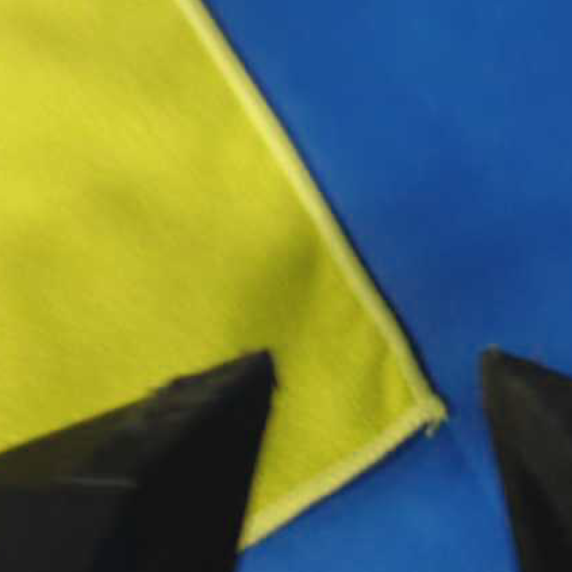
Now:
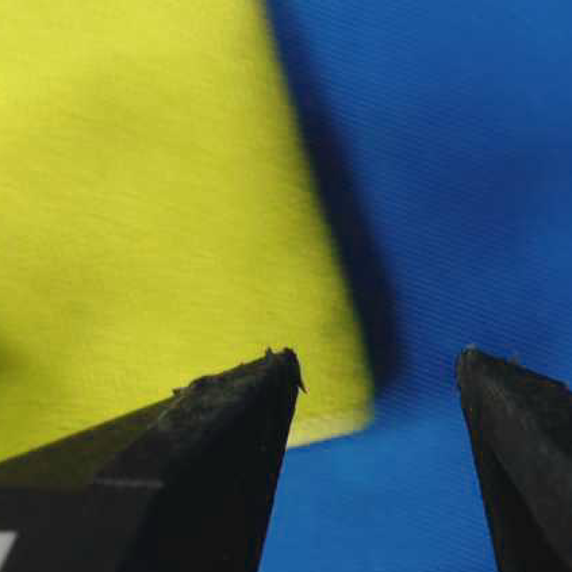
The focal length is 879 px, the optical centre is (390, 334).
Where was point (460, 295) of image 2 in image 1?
hidden
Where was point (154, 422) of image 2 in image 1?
on the gripper
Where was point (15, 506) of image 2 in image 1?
on the gripper
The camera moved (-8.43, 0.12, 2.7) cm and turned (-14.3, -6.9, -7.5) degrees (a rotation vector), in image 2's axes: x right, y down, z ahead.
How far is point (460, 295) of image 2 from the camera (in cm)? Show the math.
Same point in image 1: hidden, so can't triangulate
Depth: about 21.9 cm
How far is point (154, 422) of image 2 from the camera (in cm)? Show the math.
Same point in image 1: it moves with the camera, so can't triangulate
Depth: about 11.0 cm
